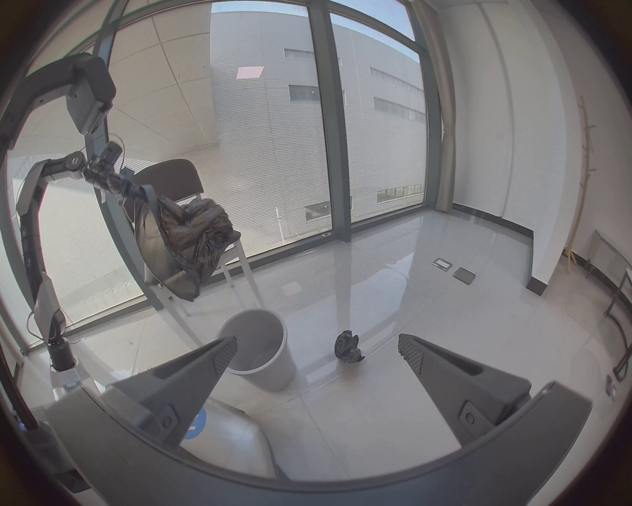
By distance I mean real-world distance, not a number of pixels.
Report the point-to-point distance between the spot at 398,141 and the spot at 430,119. 0.72m
Let me know the depth of the spot at 430,119. 1.47m
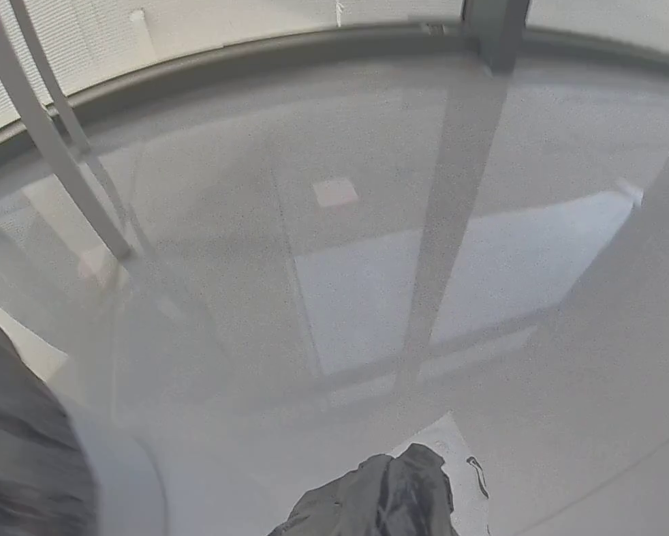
Report the point-to-point distance between the spot at 358,429 and the spot at 565,473. 0.20m
Let me know the depth of the spot at 409,114. 0.62m
